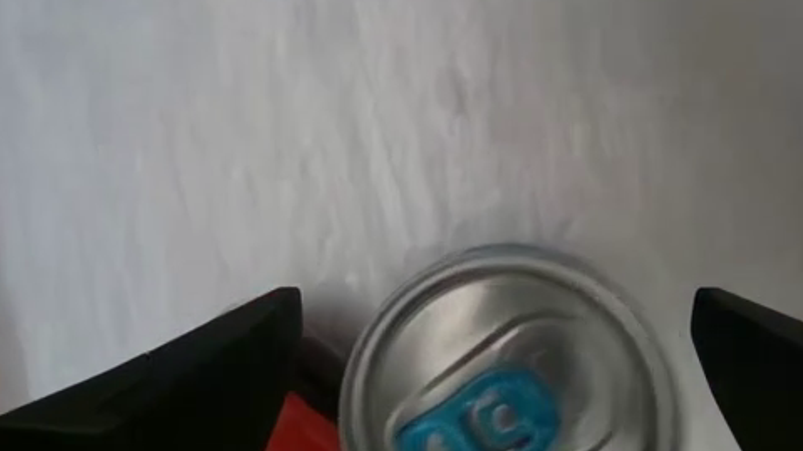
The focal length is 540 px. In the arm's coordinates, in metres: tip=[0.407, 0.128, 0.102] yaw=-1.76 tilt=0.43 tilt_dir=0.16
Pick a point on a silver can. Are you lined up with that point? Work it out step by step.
Silver can: at (510, 403)
Going straight down, the gripper lands at: (492, 309)
Error right in the picture ≈ 0.004 m
Error up in the picture ≈ -0.010 m
Picture right, in the arm's axes = (cos(yaw), sin(yaw)) = (cos(-1.76), sin(-1.76)) = (-0.188, -0.982)
Picture up, in the arm's axes = (-sin(yaw), cos(yaw)) = (0.982, -0.188)
Move = error right × picture right + error up × picture up = 0.004 × (-0.188, -0.982) + (-0.010) × (0.982, -0.188) = (-0.011, -0.002) m
Goal = tip + move = (0.407, 0.128) + (-0.011, -0.002) = (0.396, 0.126) m
Distance to move = √((-0.011)² + (-0.002)²) = 0.011 m
Lined up (within 0.02 m)? 0.011 < 0.02, so yes
